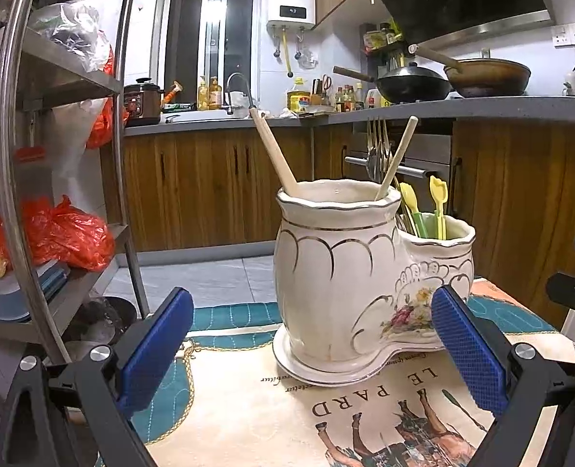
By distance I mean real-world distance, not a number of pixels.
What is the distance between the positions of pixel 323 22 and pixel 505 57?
53.09 inches

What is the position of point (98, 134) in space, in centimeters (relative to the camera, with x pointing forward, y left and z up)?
(110.0, 87.4, 42.5)

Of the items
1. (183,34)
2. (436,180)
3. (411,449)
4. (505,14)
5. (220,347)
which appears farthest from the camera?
(183,34)

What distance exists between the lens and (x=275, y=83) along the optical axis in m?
1.973

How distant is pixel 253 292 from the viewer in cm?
138.1

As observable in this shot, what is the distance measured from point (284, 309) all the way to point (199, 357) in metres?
0.106

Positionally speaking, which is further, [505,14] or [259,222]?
[259,222]

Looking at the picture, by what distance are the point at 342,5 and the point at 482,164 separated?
149.4cm

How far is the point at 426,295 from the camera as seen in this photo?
202mm

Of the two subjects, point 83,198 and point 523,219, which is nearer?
point 523,219

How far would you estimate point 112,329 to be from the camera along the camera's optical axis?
80.2 centimetres

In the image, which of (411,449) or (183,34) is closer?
(411,449)

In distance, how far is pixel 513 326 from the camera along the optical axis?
246mm

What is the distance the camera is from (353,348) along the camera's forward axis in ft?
0.639

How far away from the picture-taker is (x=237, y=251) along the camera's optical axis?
5.629 feet

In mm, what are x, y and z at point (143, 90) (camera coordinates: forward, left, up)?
(1416, 840, 792)

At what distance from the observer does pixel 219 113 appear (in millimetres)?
1888

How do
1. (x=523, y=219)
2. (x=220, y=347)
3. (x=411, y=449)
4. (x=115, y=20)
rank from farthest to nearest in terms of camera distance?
(x=115, y=20)
(x=523, y=219)
(x=220, y=347)
(x=411, y=449)

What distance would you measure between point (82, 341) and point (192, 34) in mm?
2174

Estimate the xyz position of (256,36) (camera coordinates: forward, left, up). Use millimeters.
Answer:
(1903, 262, 1491)

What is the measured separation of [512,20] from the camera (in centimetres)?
66.4

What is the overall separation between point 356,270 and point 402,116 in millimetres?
753

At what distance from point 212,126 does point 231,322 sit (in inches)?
54.24
